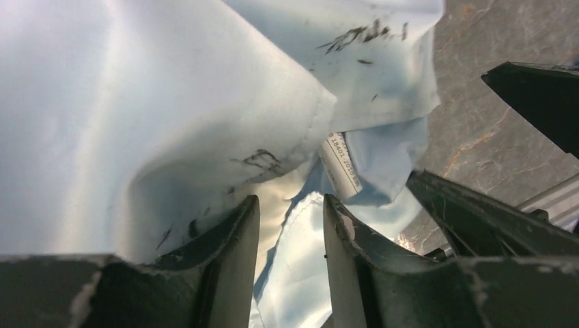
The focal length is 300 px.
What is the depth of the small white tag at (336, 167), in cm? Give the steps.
Actual span: about 1.2 cm
Opposite edges: (326, 171), (351, 162)
Apparent span = sqrt((351 - 326)^2 + (171 - 162)^2) = 27 px
Depth = focal length * actual span / apparent span = 300 * 1.2 / 27 = 13.3 cm
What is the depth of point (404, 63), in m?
0.120
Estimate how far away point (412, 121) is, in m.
0.152
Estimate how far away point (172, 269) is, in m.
0.064
